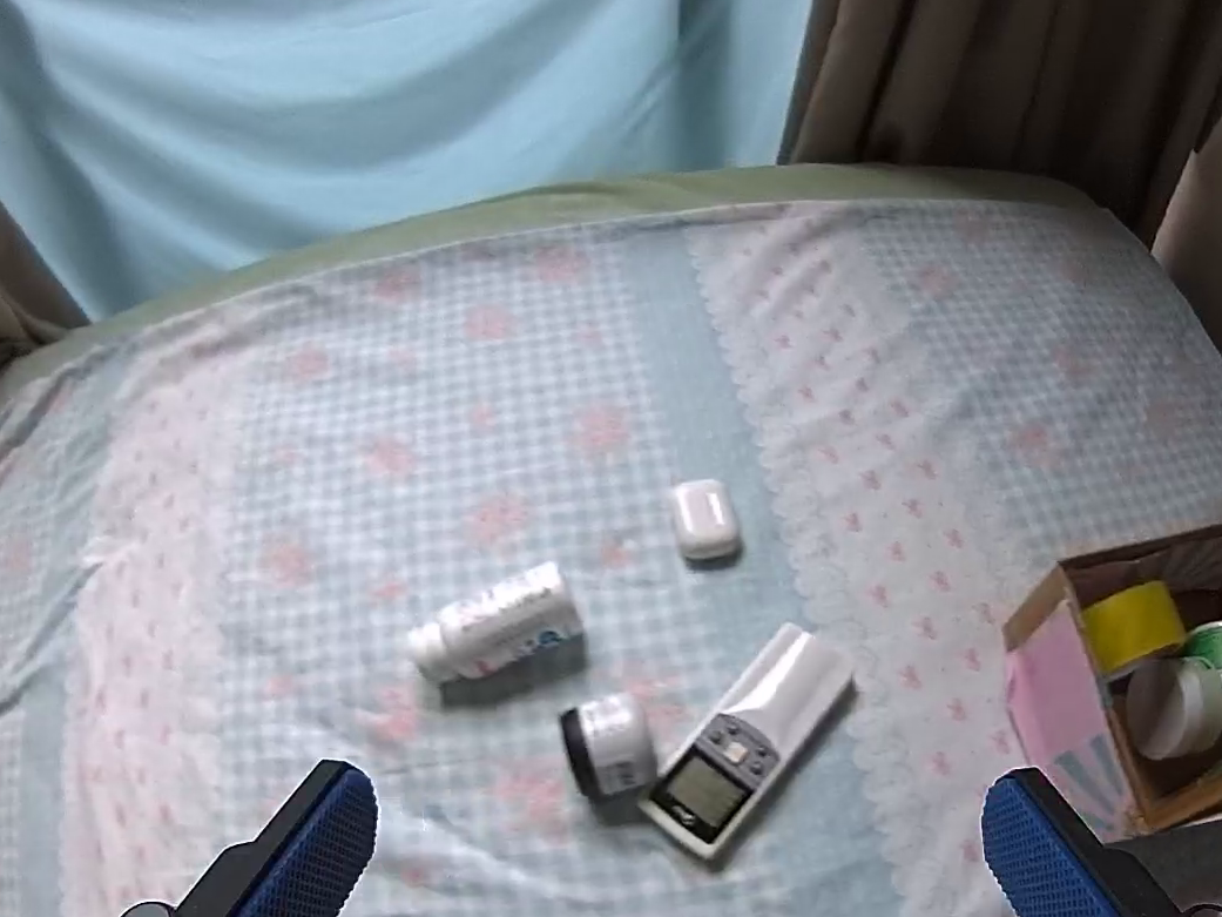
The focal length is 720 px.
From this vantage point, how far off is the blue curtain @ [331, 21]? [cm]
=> About 61.8 centimeters
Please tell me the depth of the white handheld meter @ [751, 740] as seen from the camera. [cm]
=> About 42.8 centimeters
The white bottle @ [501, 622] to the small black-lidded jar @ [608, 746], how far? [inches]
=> About 4.1 inches
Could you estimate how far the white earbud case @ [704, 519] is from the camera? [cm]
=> About 49.9 centimeters
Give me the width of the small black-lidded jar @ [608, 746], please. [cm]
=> About 4.7 centimeters
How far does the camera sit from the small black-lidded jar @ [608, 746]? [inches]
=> About 15.4 inches
